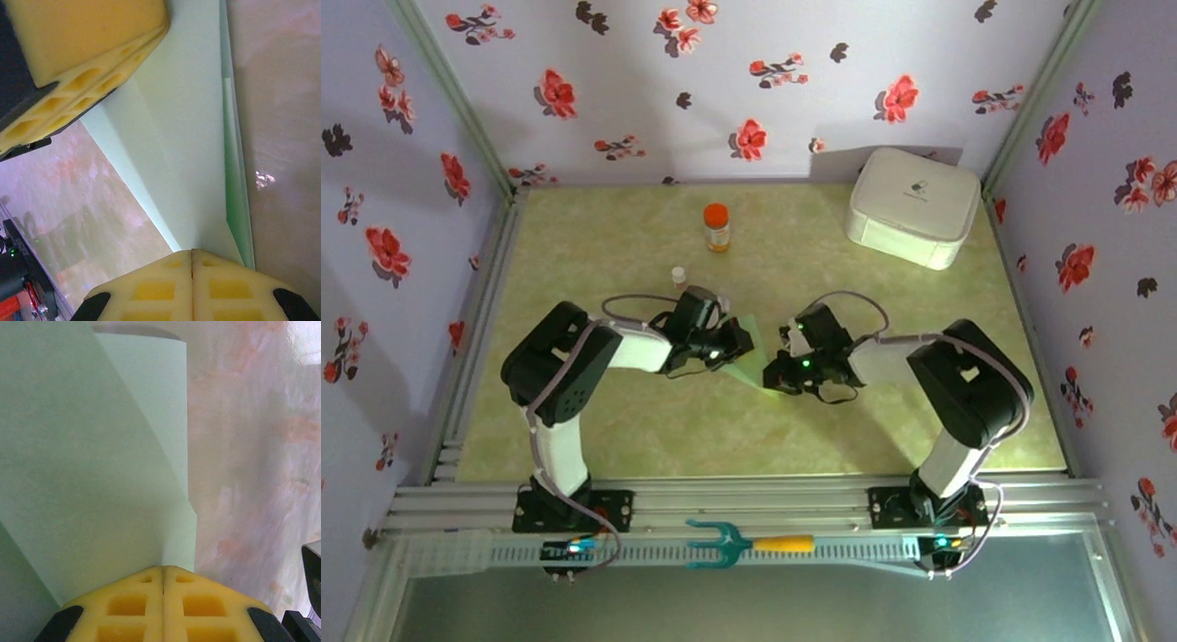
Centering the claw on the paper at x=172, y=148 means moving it 7mm left and 38mm up.
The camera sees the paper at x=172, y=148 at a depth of 90mm.
